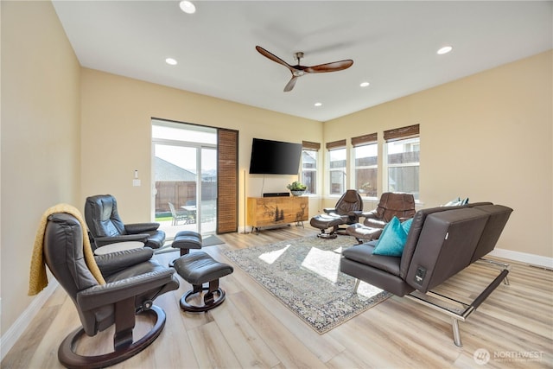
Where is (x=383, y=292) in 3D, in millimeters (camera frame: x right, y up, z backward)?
(1116, -1130, -2273)

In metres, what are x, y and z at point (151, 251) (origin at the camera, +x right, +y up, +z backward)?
(-1.15, -0.62, -2.01)

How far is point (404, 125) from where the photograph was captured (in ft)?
14.9

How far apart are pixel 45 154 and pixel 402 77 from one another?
489 centimetres

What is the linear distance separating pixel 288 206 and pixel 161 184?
280 cm

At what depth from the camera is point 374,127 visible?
511 cm

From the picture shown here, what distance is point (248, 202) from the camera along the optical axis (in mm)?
5016

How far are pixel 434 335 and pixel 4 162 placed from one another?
10.9 feet

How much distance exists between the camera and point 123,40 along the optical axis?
2742mm

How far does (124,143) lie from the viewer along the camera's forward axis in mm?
3727

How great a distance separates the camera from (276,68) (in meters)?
3.37

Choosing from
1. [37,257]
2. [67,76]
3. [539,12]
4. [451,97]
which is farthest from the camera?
[451,97]

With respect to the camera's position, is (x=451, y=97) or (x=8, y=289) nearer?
(x=8, y=289)

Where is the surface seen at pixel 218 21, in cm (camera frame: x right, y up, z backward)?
(-65, 181, -241)

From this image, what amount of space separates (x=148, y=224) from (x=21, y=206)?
57.2 inches

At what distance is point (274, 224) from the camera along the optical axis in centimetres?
509

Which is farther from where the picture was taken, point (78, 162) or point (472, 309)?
point (78, 162)

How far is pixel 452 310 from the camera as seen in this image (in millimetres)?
1612

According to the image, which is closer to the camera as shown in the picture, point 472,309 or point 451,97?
point 472,309

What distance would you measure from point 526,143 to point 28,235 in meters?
5.96

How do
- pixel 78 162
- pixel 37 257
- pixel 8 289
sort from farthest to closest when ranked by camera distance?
pixel 78 162, pixel 8 289, pixel 37 257

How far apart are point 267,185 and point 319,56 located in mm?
3111

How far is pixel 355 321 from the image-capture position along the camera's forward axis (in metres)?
1.81
